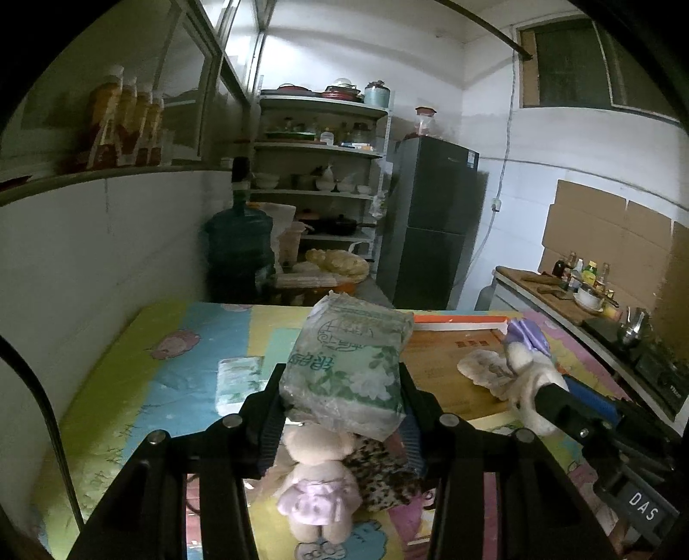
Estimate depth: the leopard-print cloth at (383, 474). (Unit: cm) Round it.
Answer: Looks like 19 centimetres.
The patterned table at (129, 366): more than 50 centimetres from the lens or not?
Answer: nope
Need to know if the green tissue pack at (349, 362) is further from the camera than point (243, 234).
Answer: nope
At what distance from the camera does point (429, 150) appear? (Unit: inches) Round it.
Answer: Its depth is about 64 inches.
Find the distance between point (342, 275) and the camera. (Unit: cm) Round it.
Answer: I'd estimate 133 centimetres.
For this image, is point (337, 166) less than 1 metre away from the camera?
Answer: nope
